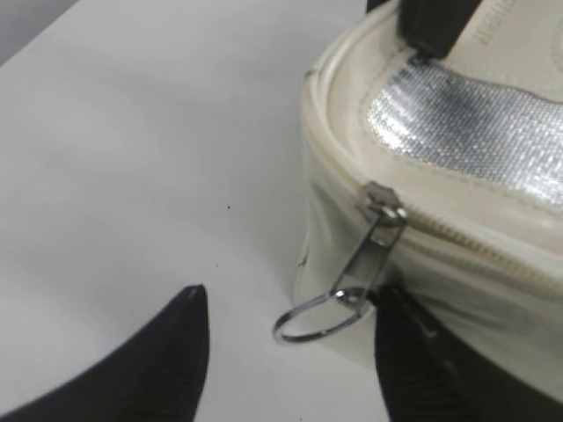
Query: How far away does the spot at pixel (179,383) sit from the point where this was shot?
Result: 3.7 in.
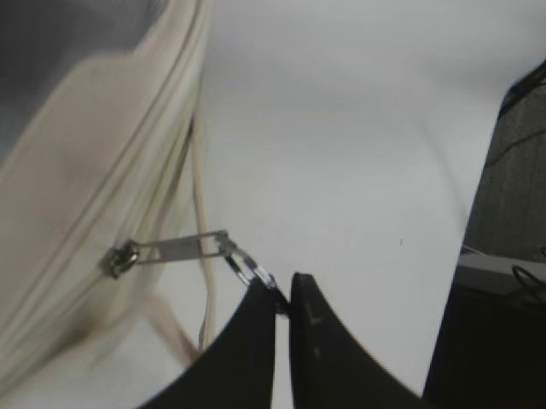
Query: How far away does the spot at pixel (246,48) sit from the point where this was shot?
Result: 12.5 in.
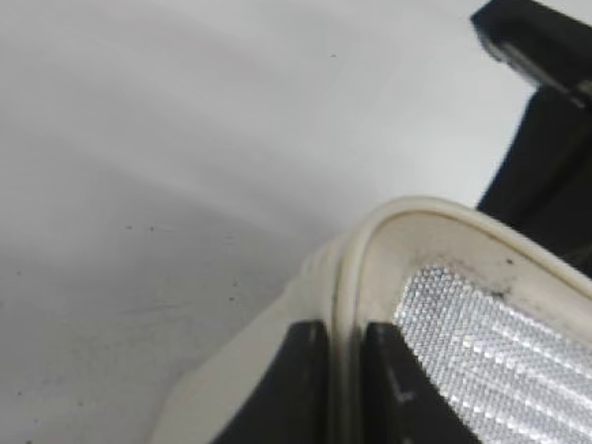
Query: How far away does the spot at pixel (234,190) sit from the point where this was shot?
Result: 12.3 in.
